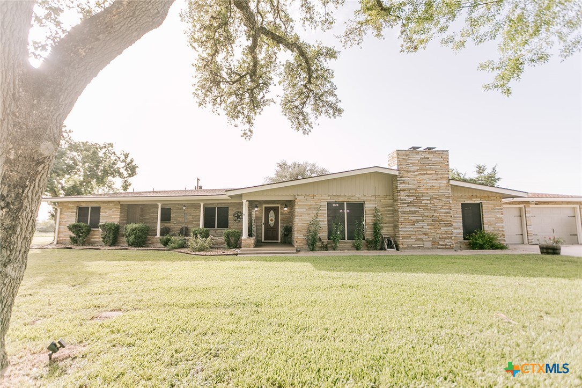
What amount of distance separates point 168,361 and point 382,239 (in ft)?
32.0

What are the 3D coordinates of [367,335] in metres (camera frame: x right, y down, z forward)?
(0.90, 1.66, 2.87)

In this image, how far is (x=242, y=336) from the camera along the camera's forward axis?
2.83 m

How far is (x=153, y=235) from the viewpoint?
13352 millimetres

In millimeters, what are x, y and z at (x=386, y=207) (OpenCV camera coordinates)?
(4327, 608, 11039)

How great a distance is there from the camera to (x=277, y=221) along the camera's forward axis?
13.9 m

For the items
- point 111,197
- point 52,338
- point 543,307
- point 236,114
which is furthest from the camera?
point 111,197

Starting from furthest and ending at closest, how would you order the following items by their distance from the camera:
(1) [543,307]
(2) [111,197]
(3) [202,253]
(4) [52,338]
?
(2) [111,197] → (3) [202,253] → (1) [543,307] → (4) [52,338]

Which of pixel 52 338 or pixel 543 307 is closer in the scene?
pixel 52 338

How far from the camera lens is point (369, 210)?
10977mm

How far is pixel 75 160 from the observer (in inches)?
853

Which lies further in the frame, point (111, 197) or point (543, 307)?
point (111, 197)

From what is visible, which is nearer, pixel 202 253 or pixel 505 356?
pixel 505 356

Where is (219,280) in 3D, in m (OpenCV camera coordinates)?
(-1.60, 1.95, 5.47)

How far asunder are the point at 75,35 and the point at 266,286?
4580 millimetres

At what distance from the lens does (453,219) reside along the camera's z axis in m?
11.0

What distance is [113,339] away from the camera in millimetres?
2791

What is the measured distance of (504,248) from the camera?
10594 mm

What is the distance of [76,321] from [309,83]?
27.0 ft

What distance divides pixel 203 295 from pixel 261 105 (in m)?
6.59

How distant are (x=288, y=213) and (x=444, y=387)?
39.1ft

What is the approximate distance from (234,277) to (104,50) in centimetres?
483

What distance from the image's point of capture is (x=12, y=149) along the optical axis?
6.66 feet
